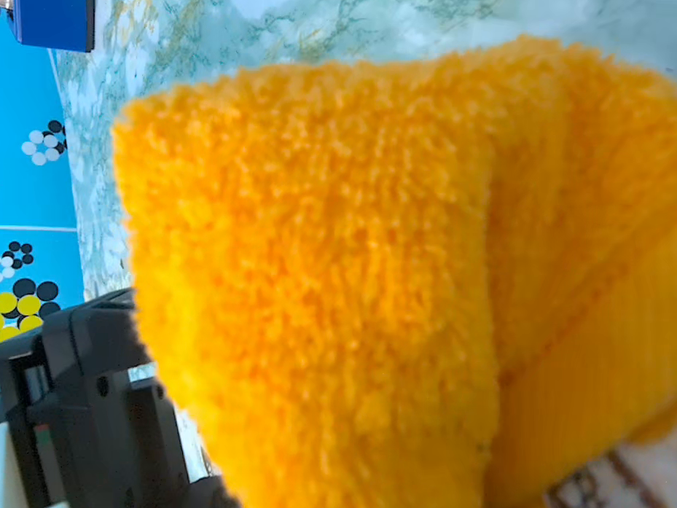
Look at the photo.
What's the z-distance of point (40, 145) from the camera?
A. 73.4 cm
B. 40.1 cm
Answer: A.
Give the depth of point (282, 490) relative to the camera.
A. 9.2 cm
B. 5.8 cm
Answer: B.
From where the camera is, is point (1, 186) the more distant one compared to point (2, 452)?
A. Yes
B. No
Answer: A.
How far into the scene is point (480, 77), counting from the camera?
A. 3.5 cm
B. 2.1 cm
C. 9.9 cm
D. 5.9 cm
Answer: D.
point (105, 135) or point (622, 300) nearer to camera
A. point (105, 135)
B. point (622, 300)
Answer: B.
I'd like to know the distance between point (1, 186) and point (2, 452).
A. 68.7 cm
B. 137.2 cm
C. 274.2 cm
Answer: A.
